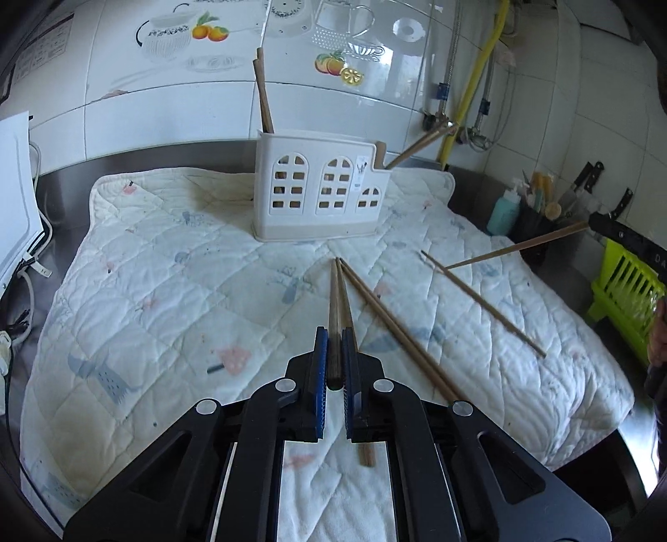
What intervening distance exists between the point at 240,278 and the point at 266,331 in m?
0.078

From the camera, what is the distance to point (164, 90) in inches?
10.76

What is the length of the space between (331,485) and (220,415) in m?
0.112

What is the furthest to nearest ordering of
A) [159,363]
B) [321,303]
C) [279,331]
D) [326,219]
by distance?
1. [326,219]
2. [321,303]
3. [279,331]
4. [159,363]

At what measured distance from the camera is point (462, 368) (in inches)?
8.30

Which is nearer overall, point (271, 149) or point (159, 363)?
point (159, 363)

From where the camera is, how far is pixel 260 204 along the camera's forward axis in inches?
12.19

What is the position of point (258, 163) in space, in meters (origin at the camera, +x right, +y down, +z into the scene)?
(-0.095, -0.130, 0.285)

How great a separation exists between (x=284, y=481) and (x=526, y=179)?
76.0 cm

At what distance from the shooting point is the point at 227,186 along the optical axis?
15.29 inches

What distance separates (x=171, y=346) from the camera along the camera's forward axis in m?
0.176

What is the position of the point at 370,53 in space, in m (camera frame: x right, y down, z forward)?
(0.066, -0.415, 0.360)

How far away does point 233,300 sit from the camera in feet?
0.772

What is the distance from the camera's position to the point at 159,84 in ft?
0.858

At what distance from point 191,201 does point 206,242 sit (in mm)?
127

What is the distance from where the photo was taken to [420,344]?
231 millimetres

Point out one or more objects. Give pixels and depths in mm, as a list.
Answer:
- quilt [167,300]: 214 mm

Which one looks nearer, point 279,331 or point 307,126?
point 279,331
